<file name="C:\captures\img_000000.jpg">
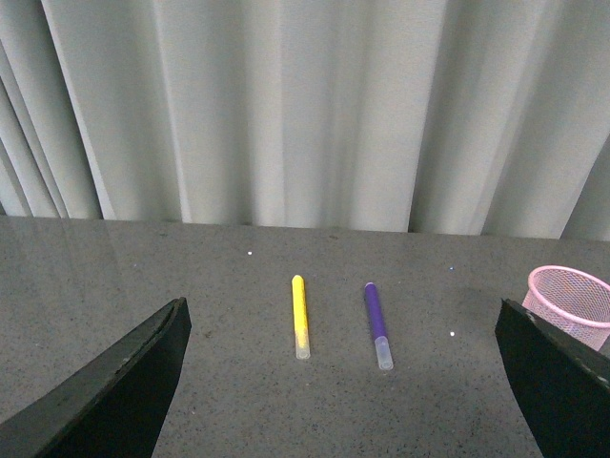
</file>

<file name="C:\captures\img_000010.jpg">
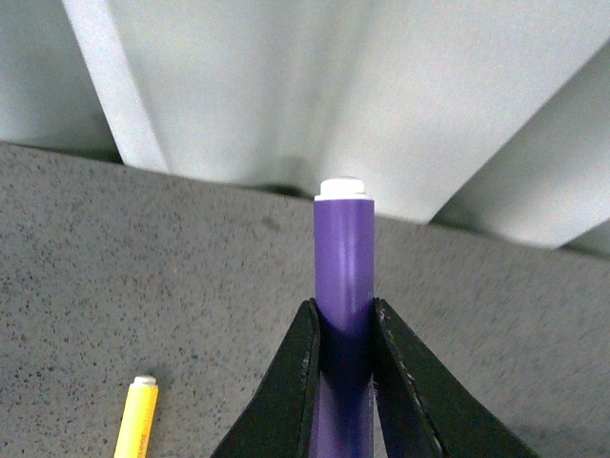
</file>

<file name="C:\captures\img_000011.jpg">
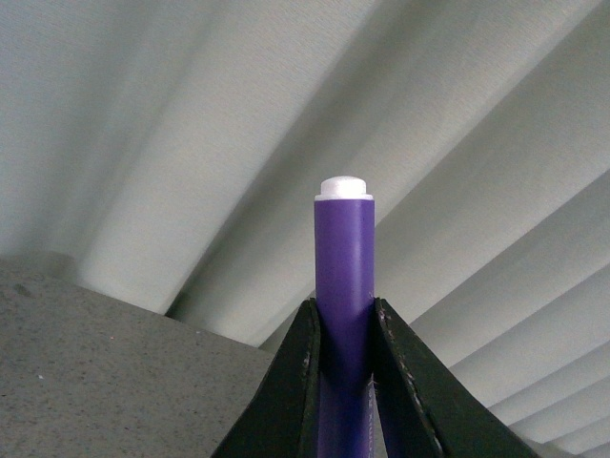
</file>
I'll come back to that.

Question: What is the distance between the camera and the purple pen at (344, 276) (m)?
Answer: 0.089

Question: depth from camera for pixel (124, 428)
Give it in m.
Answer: 0.311

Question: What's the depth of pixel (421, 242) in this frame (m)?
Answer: 0.424

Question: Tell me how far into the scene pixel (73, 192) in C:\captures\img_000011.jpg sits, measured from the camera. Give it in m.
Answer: 0.359

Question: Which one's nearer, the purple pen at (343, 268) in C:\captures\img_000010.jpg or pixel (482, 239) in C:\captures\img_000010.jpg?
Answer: purple pen at (343, 268) in C:\captures\img_000010.jpg

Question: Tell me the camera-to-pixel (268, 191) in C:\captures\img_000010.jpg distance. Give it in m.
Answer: 0.312

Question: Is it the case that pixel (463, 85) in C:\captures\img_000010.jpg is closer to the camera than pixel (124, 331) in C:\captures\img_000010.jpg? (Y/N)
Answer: Y

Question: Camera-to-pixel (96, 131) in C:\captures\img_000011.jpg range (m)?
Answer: 0.324

